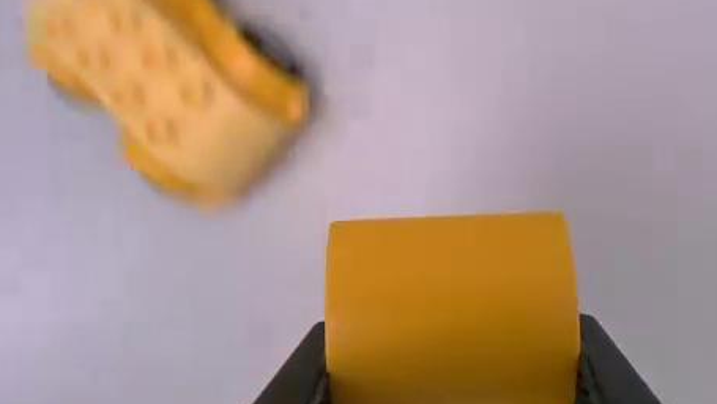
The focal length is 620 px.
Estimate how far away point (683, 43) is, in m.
0.215
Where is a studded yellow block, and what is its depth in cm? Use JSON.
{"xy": [130, 37], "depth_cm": 19.4}
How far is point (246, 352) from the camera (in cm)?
23.1
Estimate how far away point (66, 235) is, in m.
0.240
